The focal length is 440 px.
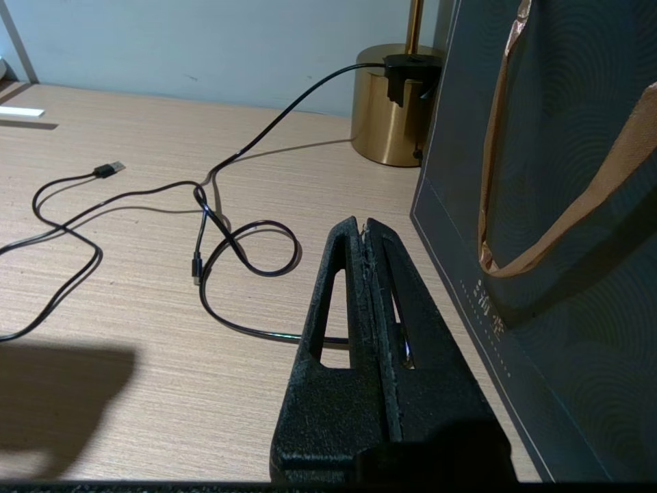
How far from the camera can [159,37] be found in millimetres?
616

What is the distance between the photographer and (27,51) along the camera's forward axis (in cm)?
64.9

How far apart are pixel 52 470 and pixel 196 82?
54.6 cm

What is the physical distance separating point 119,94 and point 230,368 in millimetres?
516

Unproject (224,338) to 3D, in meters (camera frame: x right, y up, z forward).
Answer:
(-0.083, -0.072, 0.347)

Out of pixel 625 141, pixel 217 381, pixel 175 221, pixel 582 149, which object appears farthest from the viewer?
pixel 175 221

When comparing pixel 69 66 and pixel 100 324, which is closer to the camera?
pixel 100 324

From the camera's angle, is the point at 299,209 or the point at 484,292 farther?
the point at 299,209

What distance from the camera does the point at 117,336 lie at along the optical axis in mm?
344

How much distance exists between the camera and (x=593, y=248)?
22.4cm

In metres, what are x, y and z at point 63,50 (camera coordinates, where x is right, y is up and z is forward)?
(-0.390, 0.289, 0.642)

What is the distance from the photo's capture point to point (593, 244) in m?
0.225

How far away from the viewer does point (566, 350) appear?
252 mm

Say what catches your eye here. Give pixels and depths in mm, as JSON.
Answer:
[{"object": "dark gift bag", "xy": [603, 273], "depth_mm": 220}]

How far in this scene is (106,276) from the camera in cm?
38.9

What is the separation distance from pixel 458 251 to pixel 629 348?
164 mm

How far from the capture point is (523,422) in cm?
29.7

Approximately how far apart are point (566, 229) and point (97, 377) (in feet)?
1.031
